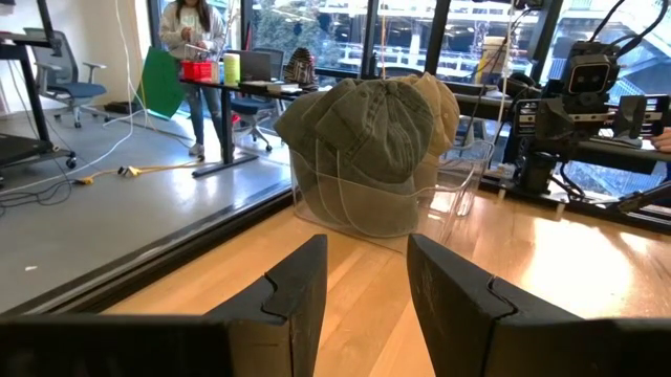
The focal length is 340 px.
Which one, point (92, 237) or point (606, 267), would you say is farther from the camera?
point (92, 237)

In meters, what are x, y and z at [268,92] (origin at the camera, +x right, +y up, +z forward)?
(-0.482, 0.689, 2.349)

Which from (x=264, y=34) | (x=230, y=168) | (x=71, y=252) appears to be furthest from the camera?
(x=264, y=34)

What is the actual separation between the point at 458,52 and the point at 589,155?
73.26 inches

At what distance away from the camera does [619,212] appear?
61.8cm

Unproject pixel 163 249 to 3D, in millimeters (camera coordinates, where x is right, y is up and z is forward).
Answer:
(-201, -66, 387)

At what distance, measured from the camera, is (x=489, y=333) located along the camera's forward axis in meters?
0.062

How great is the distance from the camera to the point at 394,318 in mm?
342

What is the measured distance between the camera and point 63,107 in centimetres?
427.1

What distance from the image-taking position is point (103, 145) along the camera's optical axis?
3429 millimetres

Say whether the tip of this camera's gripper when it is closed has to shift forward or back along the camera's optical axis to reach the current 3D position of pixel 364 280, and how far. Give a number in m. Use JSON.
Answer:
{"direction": "forward", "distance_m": 0.287}

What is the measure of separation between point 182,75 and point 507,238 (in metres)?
2.811

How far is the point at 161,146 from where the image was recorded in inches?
141.82

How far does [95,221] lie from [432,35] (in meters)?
2.202

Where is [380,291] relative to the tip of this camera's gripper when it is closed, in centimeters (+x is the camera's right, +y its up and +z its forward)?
(3.6, -9.2, 26.9)

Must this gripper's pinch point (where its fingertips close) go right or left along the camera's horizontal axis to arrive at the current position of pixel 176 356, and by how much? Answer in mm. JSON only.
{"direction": "left", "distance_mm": 27}

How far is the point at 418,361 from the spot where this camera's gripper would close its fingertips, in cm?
23.4

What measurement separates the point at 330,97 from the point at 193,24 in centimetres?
287.4

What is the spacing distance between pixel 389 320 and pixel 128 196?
2.672m

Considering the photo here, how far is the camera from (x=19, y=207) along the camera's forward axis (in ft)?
7.098

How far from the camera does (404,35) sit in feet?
10.331

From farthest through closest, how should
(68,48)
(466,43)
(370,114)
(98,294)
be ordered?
(68,48)
(466,43)
(370,114)
(98,294)

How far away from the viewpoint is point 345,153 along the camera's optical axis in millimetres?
461

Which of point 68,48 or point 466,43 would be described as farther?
point 68,48

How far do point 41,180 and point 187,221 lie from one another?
4.415 ft

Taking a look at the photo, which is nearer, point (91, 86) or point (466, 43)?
point (466, 43)

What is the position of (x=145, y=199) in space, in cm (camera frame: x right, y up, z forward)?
(-140.6, -5.5, 245.2)
